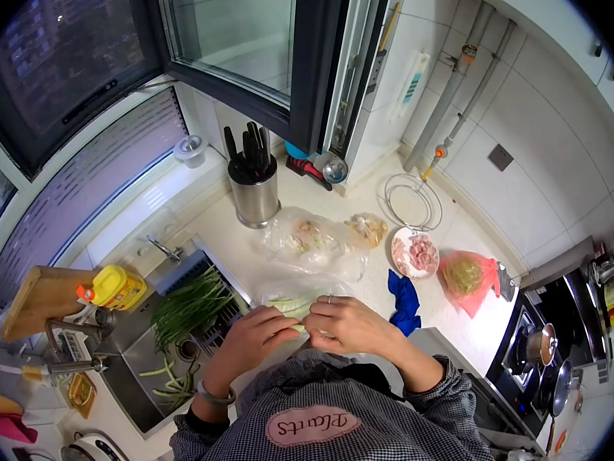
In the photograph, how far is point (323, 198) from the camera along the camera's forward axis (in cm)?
86.2

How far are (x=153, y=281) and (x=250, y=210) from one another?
0.434 m

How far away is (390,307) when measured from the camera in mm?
705

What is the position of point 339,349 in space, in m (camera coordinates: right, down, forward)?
(0.047, 0.166, 0.301)

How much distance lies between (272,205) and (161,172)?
0.407 metres

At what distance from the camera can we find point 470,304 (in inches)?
25.10

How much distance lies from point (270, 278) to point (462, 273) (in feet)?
2.066

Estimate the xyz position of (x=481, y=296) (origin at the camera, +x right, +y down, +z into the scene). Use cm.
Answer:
(60.1, 21.5, 62.1)

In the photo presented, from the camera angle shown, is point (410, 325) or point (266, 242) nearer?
point (266, 242)

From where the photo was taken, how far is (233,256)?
745 millimetres

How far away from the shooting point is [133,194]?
24.83 inches

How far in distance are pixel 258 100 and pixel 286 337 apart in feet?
1.136

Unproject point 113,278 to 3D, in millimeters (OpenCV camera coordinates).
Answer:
(-533, 126, 480)

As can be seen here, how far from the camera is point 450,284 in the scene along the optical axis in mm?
705

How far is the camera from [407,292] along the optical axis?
0.706 metres

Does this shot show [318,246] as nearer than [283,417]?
No

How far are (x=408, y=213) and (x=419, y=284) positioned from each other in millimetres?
298

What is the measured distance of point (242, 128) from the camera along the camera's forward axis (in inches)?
22.21

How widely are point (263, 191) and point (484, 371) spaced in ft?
3.512

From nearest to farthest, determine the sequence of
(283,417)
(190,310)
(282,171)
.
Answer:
(283,417) → (190,310) → (282,171)

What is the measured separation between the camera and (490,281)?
61.8 centimetres

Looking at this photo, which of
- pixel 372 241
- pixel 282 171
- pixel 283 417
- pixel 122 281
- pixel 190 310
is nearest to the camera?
pixel 283 417
